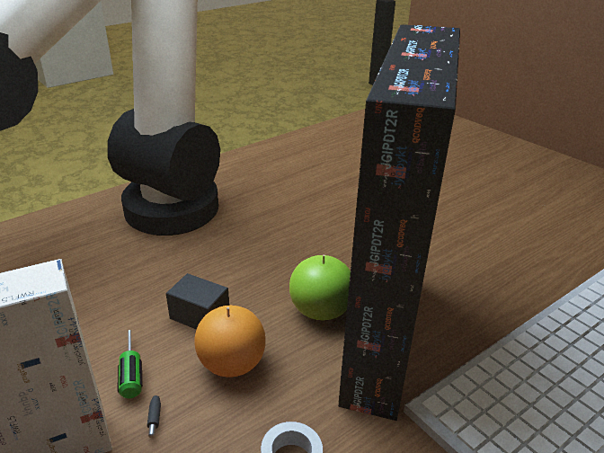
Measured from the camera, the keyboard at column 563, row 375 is 50.2 cm away.
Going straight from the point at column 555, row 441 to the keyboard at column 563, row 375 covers 7.7 cm.
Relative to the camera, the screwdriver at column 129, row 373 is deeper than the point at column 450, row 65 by 9.4 cm.
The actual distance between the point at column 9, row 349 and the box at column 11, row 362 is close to 1.2 cm.
